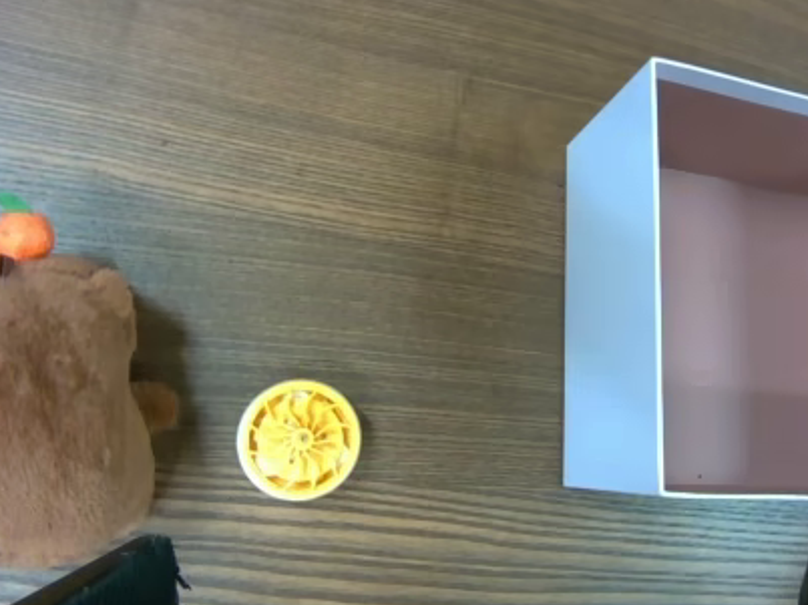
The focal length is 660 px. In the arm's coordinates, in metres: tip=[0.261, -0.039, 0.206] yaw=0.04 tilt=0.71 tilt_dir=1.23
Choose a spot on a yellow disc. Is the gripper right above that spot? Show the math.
Yellow disc: pixel (298, 427)
Going straight down, the gripper lands at: (346, 497)
Gap right in the image ≈ -0.024 m
Gap up in the image ≈ 0.030 m
Image right, in the arm's axes = (cos(yaw), sin(yaw)) = (cos(0.04), sin(0.04)) = (0.999, 0.040)
Image up, in the arm's axes = (-sin(yaw), cos(yaw)) = (-0.040, 0.999)
Move = gap right × image right + gap up × image up = -0.024 × (0.999, 0.040) + 0.030 × (-0.040, 0.999) = (-0.025, 0.029) m
Goal = tip + move = (0.261, -0.039) + (-0.025, 0.029) = (0.236, -0.010) m
Distance to move = √((-0.025)² + 0.029²) = 0.038 m
Lined up (within 0.02 m)? 0.038 ≥ 0.02, so no
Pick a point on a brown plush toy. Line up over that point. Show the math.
Brown plush toy: pixel (17, 419)
Going straight down, the gripper lands at: (346, 497)
Gap right in the image ≈ -0.108 m
Gap up in the image ≈ 0.026 m
Image right, in the arm's axes = (cos(yaw), sin(yaw)) = (cos(0.04), sin(0.04)) = (0.999, 0.040)
Image up, in the arm's axes = (-sin(yaw), cos(yaw)) = (-0.040, 0.999)
Move = gap right × image right + gap up × image up = -0.108 × (0.999, 0.040) + 0.026 × (-0.040, 0.999) = (-0.109, 0.022) m
Goal = tip + move = (0.261, -0.039) + (-0.109, 0.022) = (0.152, -0.017) m
Distance to move = √((-0.109)² + 0.022²) = 0.111 m
Lined up before the move (within 0.02 m)? 0.111 ≥ 0.02, so no
